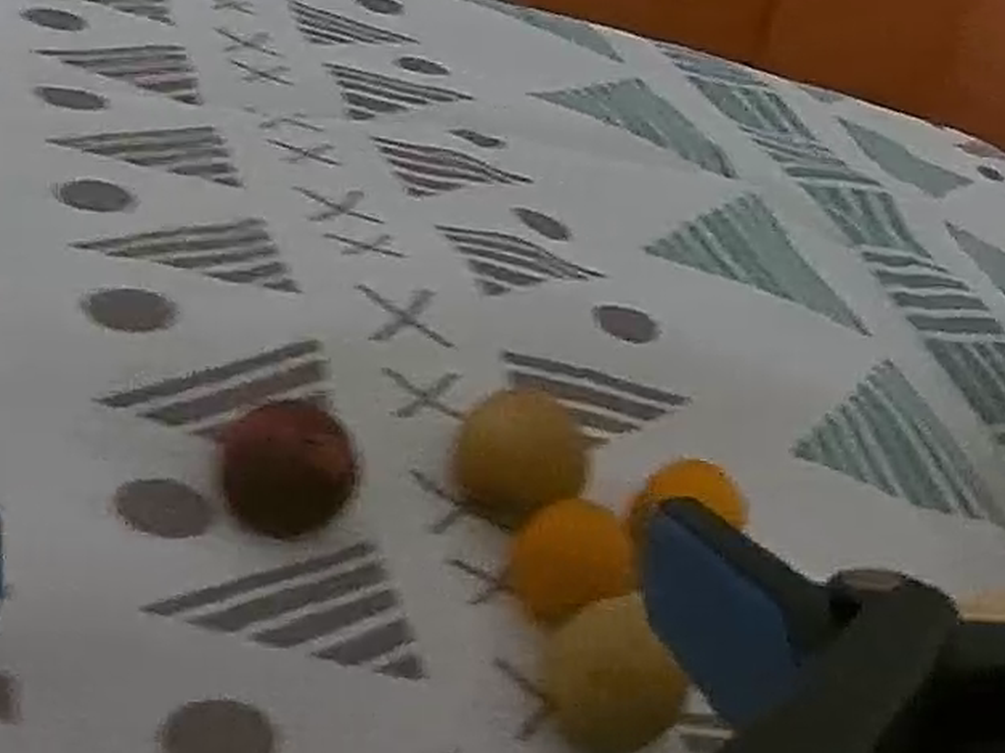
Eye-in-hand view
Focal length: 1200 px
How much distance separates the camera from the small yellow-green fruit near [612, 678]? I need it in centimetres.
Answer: 18.7 centimetres.
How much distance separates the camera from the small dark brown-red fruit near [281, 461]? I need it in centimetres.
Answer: 20.9 centimetres.
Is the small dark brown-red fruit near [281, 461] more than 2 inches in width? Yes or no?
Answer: No.
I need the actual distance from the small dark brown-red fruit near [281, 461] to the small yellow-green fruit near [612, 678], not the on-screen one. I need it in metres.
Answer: 0.069 metres.
